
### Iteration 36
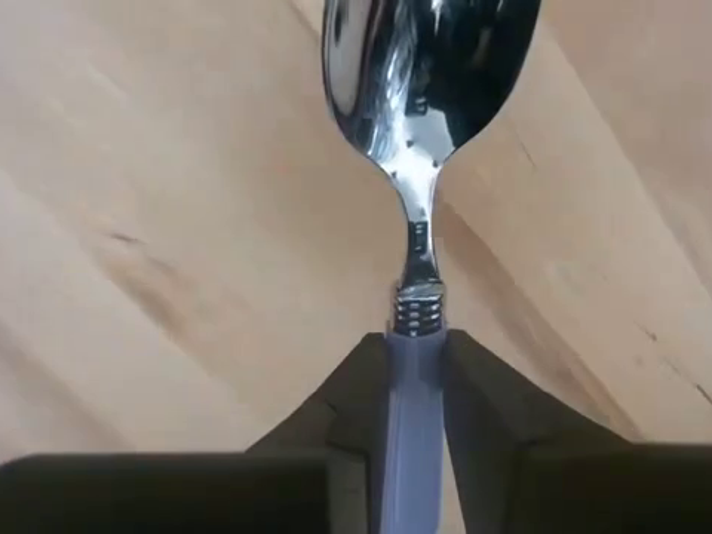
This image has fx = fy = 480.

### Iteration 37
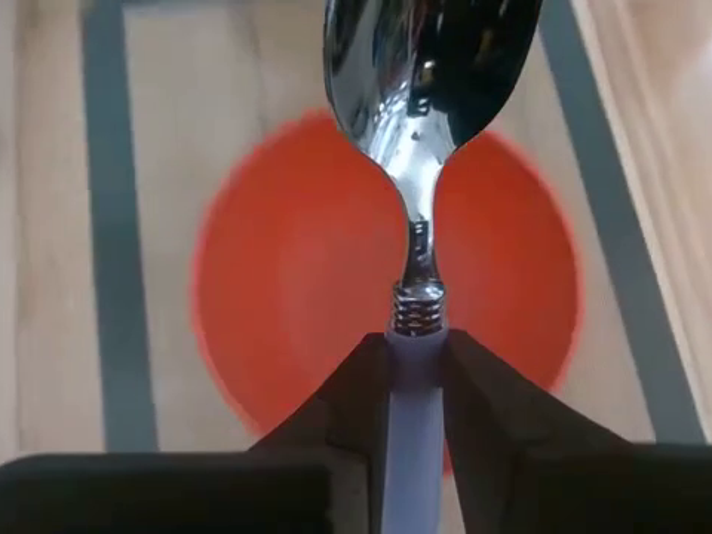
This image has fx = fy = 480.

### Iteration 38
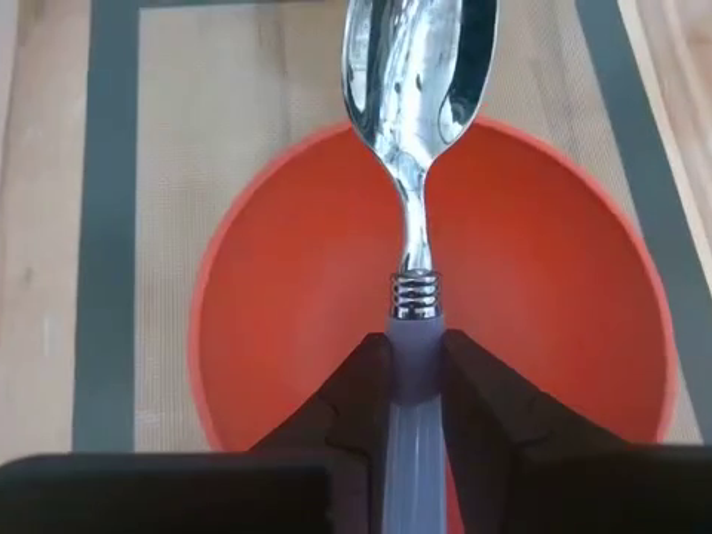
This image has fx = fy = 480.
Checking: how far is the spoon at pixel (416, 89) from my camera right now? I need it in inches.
approx. 4.0 inches

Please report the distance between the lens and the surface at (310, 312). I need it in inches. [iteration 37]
approx. 9.4 inches

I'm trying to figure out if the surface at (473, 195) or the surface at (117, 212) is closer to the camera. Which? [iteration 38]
the surface at (473, 195)

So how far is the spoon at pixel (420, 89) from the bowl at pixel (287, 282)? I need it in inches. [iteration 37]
approx. 5.7 inches

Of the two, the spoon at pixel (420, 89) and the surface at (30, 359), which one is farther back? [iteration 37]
the surface at (30, 359)

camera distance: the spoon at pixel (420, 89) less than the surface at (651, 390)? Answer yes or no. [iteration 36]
yes

